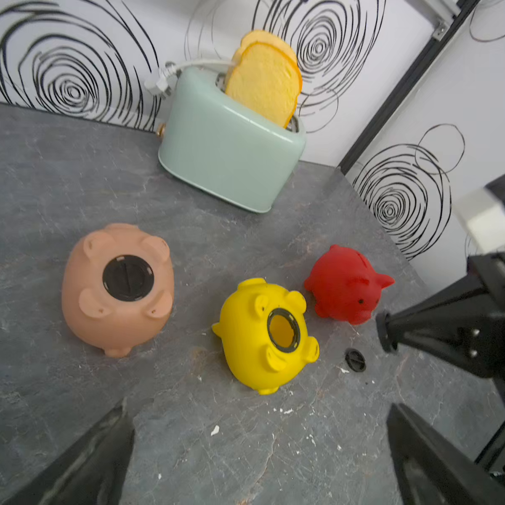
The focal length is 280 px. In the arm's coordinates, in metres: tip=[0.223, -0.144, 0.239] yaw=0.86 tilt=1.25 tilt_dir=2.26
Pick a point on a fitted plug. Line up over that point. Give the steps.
Fitted plug: at (127, 278)
Spot straight below the gripper: (135, 488)
Gap right in the image ≈ -0.061 m
Gap up in the image ≈ 0.136 m
Image right, in the arm's axes = (cos(yaw), sin(yaw)) = (cos(0.86), sin(0.86)) = (0.652, 0.758)
Image up, in the arm's axes = (-sin(yaw), cos(yaw)) = (-0.758, 0.652)
Move = gap right · image right + gap up · image up = -0.061 · (0.652, 0.758) + 0.136 · (-0.758, 0.652) = (-0.143, 0.042) m
New position = tip + move = (0.223, -0.144) + (-0.143, 0.042) = (0.080, -0.102) m
Length of the move = √((-0.143)² + 0.042²) = 0.149 m
Lined up before the move (within 0.02 m)? 0.149 ≥ 0.02, so no
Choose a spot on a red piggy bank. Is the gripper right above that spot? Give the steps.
Red piggy bank: at (344, 286)
Spot straight below the gripper: (135, 488)
Gap right in the image ≈ 0.225 m
Gap up in the image ≈ 0.229 m
Image right, in the arm's axes = (cos(yaw), sin(yaw)) = (cos(0.86), sin(0.86)) = (0.652, 0.758)
Image up, in the arm's axes = (-sin(yaw), cos(yaw)) = (-0.758, 0.652)
Move = gap right · image right + gap up · image up = 0.225 · (0.652, 0.758) + 0.229 · (-0.758, 0.652) = (-0.027, 0.320) m
New position = tip + move = (0.223, -0.144) + (-0.027, 0.320) = (0.196, 0.176) m
Length of the move = √((-0.027)² + 0.320²) = 0.321 m
Lined up (within 0.02 m)? 0.321 ≥ 0.02, so no
